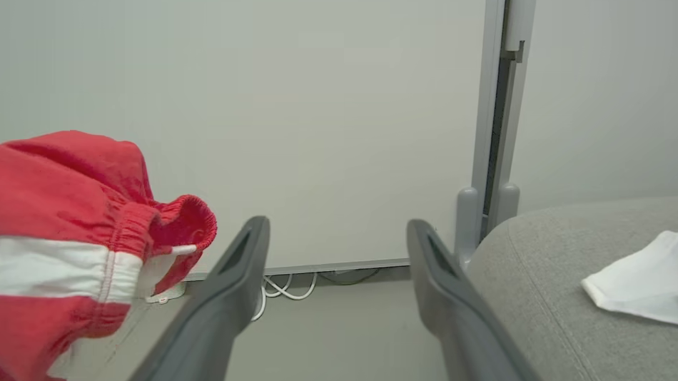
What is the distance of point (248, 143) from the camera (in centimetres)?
65.6

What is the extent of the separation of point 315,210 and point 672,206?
542 mm

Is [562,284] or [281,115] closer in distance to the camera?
[562,284]

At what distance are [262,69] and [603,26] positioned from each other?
1.841 ft

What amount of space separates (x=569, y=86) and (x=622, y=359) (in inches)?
20.73

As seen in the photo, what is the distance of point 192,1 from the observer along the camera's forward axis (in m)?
0.556

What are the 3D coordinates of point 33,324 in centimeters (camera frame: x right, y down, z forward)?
(-13.1, 5.7, 14.3)

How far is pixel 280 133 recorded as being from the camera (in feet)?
2.120

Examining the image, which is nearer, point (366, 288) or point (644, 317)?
point (644, 317)

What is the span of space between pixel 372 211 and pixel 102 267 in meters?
0.582

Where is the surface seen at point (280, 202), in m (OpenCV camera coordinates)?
(-0.118, 0.024, 0.709)

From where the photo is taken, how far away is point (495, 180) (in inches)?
27.07

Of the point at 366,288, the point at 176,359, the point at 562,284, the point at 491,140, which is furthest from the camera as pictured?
the point at 366,288

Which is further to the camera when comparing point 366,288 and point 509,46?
point 366,288

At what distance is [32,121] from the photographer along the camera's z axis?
25.31 inches

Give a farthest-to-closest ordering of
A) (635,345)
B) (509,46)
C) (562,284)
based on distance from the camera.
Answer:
(509,46) > (562,284) > (635,345)

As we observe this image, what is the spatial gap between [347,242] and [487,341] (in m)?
0.690

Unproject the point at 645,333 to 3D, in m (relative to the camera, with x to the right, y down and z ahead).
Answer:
(0.211, 0.098, 0.224)

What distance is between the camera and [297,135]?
64.8 cm

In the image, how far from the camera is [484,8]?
554 millimetres

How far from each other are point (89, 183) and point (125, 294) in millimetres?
64

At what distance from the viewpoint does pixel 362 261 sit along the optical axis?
0.772 meters

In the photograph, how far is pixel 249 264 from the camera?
0.282ft
